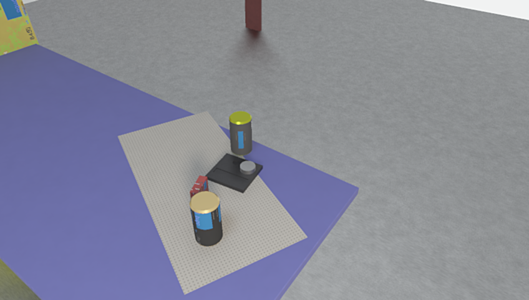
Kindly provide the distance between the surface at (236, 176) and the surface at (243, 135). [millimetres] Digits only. 121
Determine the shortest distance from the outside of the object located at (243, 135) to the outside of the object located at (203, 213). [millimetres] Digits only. 272
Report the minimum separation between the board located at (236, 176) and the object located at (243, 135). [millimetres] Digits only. 14
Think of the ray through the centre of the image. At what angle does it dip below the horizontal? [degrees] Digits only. 39
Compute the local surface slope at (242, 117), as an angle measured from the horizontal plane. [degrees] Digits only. 0
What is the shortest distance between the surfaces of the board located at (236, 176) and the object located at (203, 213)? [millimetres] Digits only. 129
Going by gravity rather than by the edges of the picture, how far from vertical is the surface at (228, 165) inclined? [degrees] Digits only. 90
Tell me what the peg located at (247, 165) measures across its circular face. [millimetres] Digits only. 43
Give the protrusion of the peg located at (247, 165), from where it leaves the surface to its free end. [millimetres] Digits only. 13
